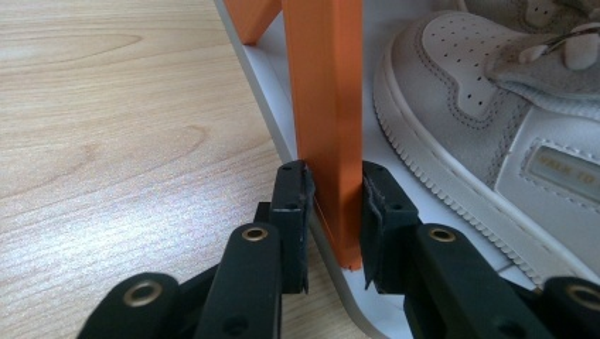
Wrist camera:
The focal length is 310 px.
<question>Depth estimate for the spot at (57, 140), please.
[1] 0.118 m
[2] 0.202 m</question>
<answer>[1] 0.118 m</answer>
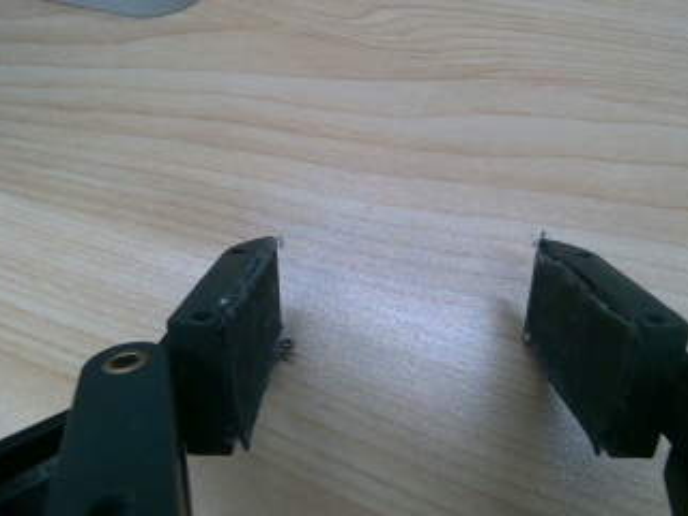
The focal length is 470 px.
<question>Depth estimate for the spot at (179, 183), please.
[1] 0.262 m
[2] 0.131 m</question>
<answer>[2] 0.131 m</answer>
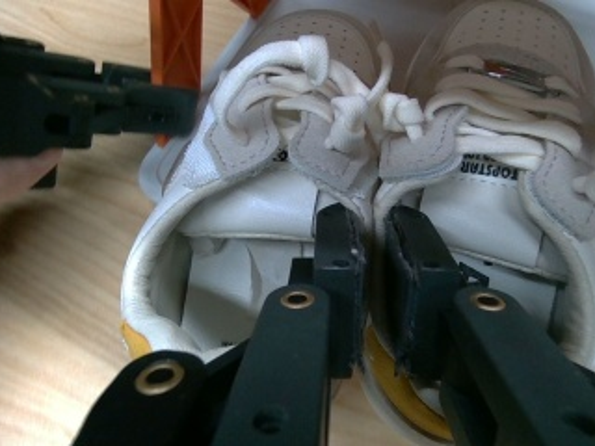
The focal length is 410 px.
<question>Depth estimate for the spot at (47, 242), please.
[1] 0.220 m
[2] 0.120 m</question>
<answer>[1] 0.220 m</answer>
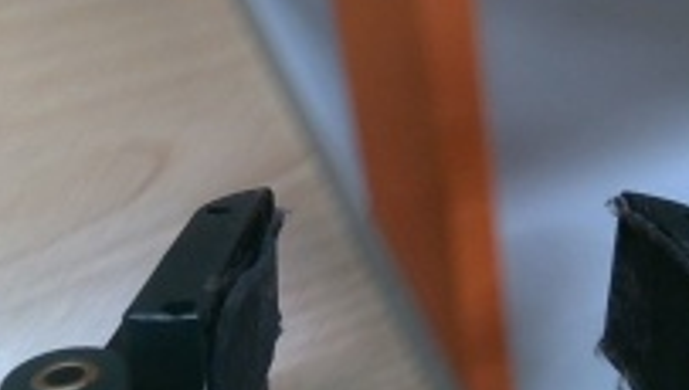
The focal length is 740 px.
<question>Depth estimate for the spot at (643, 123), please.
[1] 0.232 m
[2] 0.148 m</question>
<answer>[2] 0.148 m</answer>
